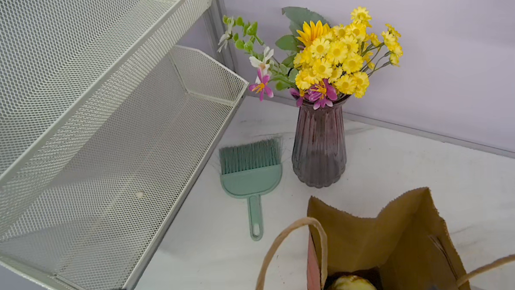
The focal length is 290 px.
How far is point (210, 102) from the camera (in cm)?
51.3
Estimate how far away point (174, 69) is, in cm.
48.8
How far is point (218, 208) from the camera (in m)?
0.54
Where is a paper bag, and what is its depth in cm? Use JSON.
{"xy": [401, 242], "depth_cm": 30.4}
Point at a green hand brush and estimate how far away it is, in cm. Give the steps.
Pixel: (252, 168)
Opposite edges: (248, 144), (256, 240)
Apparent span = sqrt((256 - 248)^2 + (240 - 144)^2) = 96 px
True span: about 18.8 cm
Distance from the camera = focal length * true span / apparent span = 290 * 18.8 / 96 = 56.8 cm
